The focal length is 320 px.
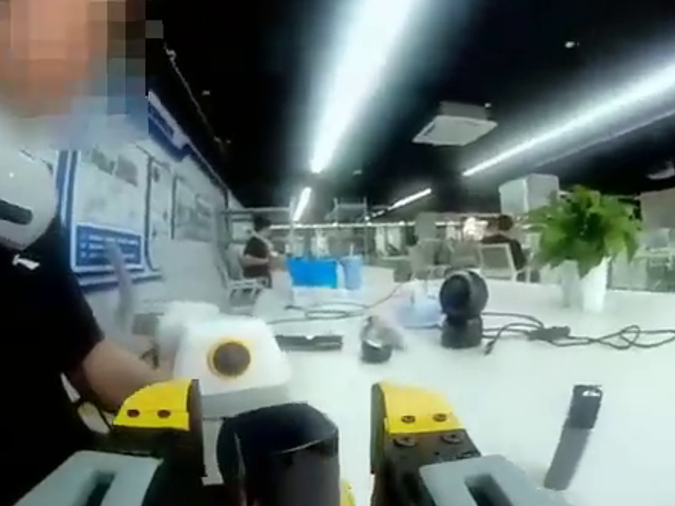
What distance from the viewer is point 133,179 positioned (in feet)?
6.922

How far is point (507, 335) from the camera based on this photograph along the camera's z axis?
1.865 feet

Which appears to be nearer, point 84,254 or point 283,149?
point 84,254

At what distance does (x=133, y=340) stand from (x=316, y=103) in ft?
9.674

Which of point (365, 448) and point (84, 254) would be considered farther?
point (84, 254)

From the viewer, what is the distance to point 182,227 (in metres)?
3.339

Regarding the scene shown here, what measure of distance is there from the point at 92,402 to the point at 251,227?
526.2 cm

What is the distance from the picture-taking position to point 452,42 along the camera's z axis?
2.211 m

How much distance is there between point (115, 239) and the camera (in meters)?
1.836

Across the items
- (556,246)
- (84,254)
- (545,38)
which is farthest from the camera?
(545,38)

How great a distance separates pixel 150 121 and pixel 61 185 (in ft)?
4.514

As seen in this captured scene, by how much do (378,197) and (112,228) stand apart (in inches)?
180.82

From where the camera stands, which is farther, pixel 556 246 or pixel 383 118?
pixel 383 118

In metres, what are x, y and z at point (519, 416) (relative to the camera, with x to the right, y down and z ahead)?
(0.202, 0.179, 0.278)

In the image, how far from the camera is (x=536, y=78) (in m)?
2.534

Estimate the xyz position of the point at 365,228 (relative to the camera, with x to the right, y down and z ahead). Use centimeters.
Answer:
(47.5, -41.5, 553.5)

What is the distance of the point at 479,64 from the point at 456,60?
0.258 m

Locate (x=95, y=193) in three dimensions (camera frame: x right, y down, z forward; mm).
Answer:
(-1485, -349, 1567)

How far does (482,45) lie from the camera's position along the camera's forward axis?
86.24 inches

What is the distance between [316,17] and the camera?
1963mm

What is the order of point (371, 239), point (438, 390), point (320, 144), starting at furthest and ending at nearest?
point (371, 239) > point (320, 144) > point (438, 390)

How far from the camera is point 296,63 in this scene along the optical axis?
2.556 metres

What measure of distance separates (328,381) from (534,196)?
4.915 meters
